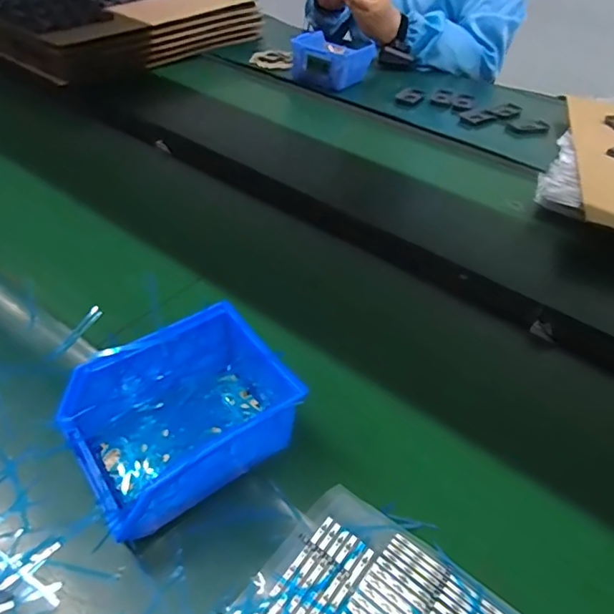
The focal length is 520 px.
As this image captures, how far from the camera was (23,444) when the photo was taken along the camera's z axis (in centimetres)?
37.9

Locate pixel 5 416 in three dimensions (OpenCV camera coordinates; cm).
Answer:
(-23.2, 8.4, 39.7)

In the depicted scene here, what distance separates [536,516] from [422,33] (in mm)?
942

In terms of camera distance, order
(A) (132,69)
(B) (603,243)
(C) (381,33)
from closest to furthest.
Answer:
(B) (603,243) < (A) (132,69) < (C) (381,33)

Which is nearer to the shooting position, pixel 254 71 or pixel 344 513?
pixel 344 513

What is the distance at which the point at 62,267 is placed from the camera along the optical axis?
809 millimetres

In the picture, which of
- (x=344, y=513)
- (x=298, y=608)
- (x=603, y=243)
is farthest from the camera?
(x=603, y=243)

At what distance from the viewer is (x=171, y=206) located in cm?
75.6

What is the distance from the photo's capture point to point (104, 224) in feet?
2.625

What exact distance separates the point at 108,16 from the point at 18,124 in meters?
0.267

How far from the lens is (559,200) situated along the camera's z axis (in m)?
0.664

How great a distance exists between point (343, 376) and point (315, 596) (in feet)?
1.372

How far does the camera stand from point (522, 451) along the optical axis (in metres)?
0.535

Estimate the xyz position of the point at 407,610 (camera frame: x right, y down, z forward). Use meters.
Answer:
(0.060, 0.181, 0.307)

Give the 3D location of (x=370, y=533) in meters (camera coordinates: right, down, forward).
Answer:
(0.042, 0.150, 0.341)

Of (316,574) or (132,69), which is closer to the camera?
(316,574)

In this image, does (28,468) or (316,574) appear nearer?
(316,574)

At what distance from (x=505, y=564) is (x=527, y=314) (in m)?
0.240

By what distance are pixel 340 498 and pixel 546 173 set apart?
0.560 m

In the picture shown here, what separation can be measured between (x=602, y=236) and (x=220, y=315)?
0.529 meters

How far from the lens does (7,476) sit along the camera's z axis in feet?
1.186

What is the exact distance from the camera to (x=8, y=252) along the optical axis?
750 millimetres

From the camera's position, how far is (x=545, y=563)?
1.533ft
